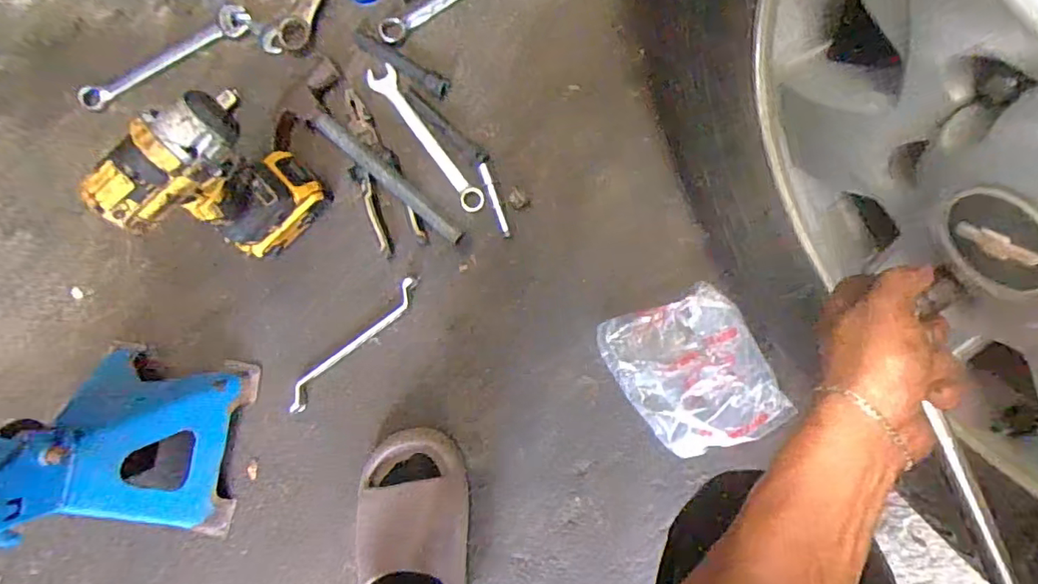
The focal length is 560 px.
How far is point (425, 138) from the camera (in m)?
0.669
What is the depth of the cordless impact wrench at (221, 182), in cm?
54.8
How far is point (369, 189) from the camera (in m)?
0.652
